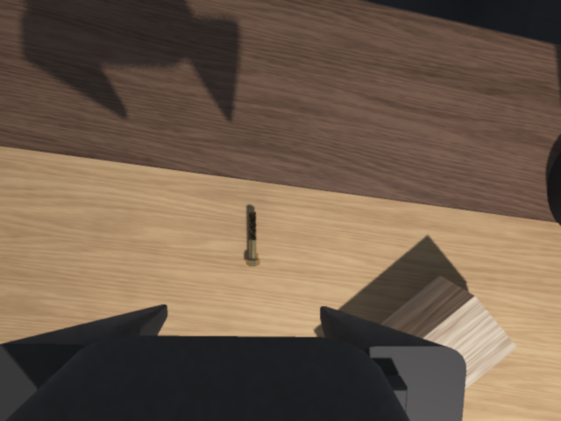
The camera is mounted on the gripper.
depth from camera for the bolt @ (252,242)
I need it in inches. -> 10.5
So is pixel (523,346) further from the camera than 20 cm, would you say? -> yes
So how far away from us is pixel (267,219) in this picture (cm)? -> 27.2
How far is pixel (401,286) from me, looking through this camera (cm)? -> 27.9
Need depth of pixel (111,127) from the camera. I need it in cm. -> 26.4
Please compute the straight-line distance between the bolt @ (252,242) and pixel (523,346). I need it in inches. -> 9.3
